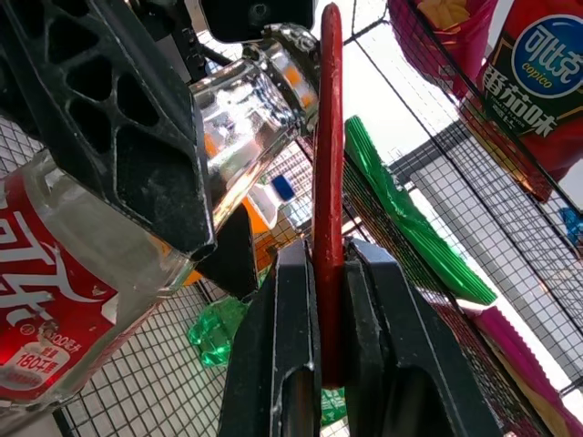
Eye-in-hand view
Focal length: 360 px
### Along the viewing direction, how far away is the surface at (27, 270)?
About 8.0 cm from the camera.

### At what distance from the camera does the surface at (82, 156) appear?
I'd say 6.4 cm.

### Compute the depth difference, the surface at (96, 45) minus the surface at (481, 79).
I'd say -22.5 cm.

